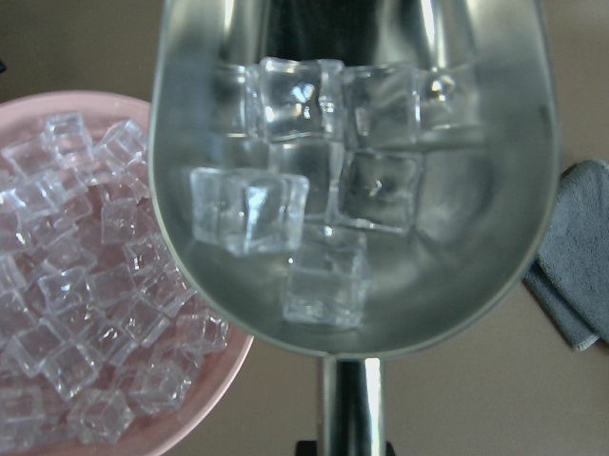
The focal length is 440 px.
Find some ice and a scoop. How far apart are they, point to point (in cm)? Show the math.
Ice: pixel (248, 211), depth: about 12.0 cm
Scoop: pixel (441, 275), depth: about 11.3 cm
Gap in the image plane: about 5.3 cm
Depth gap = 12.0 - 11.3 = 0.7 cm
Total distance = sqrt(gap in the image plane^2 + depth gap^2) = sqrt(5.3^2 + 0.7^2) = 5.3 cm
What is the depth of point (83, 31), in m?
0.363
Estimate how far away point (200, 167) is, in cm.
12.0
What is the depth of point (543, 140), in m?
0.110
